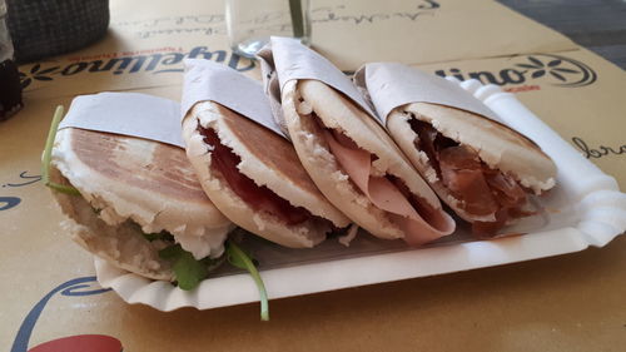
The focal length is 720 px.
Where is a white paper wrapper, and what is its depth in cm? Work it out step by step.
Location: (412, 89)
Endpoints: (354, 78), (496, 114)
Size in the image = sqrt((496 - 354)**2 + (114 - 78)**2) = 146 px
Actual size ~ 7.8 cm
Distance = focal length * actual size / size in the image = 720 * 7.8 / 146 = 38.5 cm
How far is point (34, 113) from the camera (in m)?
0.55
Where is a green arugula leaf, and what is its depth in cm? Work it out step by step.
Location: (50, 155)
Endpoints: (56, 107), (56, 191)
Size in the image = 191 - 107 = 84 px
Actual size ~ 3.8 cm
Distance = focal length * actual size / size in the image = 720 * 3.8 / 84 = 32.6 cm
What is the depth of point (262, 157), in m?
0.33
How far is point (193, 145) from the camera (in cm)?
33.2
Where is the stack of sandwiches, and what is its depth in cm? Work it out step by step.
Location: (288, 169)
Endpoints: (51, 184), (543, 154)
Size in the image = sqrt((543 - 51)**2 + (184 - 154)**2) = 493 px
Actual size ~ 23.3 cm
Distance = focal length * actual size / size in the image = 720 * 23.3 / 493 = 34.0 cm
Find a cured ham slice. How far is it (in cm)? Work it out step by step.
Location: (387, 192)
Endpoints: (323, 132), (436, 238)
Size in the image = sqrt((436 - 323)**2 + (238 - 132)**2) = 155 px
Actual size ~ 7.3 cm
Distance = focal length * actual size / size in the image = 720 * 7.3 / 155 = 33.9 cm
